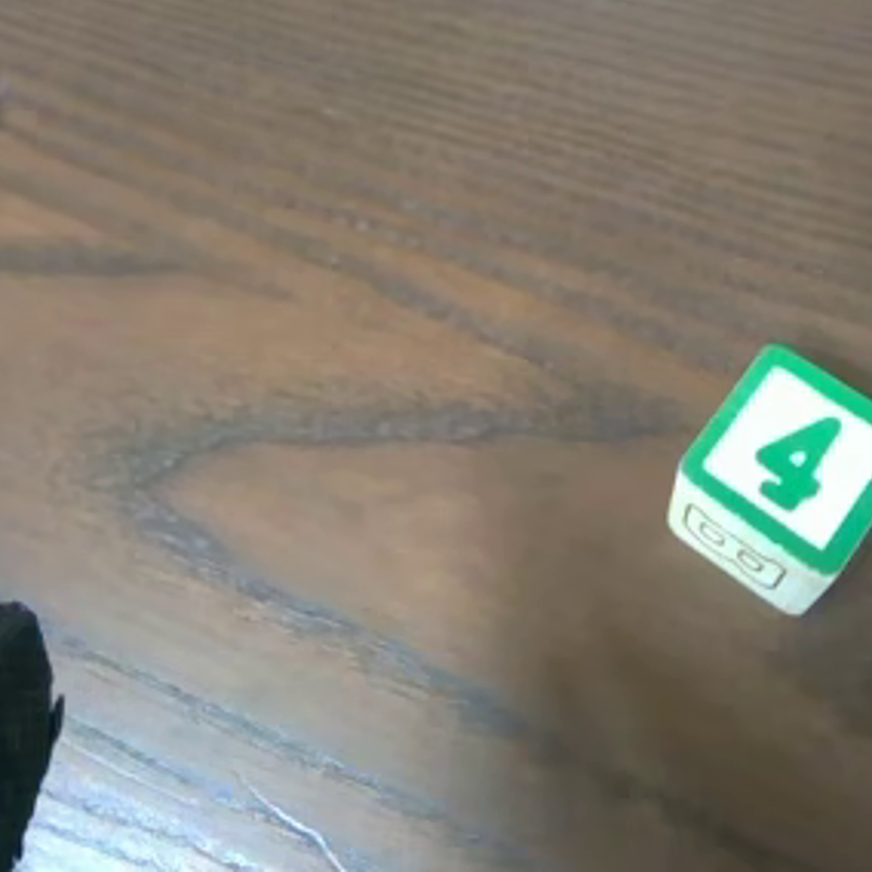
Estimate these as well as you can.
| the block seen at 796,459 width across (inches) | 1.2 |
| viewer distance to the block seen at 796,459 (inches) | 6.3 |
